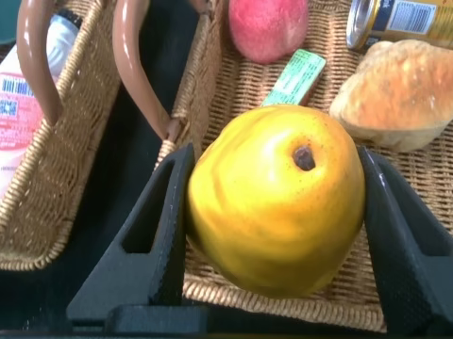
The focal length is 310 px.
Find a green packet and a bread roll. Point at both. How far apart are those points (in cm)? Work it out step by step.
Green packet: at (295, 77), depth ≈ 26.2 cm
Bread roll: at (413, 88), depth ≈ 21.7 cm
Difference across the image ≈ 8.0 cm
Depth difference = 26.2 - 21.7 = 4.5 cm
Total distance = √(difference across the image² + depth difference²) = √(8.0² + 4.5²) = 9.2 cm
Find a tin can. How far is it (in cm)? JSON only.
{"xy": [417, 19], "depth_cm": 24.3}
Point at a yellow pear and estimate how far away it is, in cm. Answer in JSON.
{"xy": [276, 197], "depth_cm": 9.1}
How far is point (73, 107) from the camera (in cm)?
22.2
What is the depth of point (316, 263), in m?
0.10
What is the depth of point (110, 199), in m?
0.24
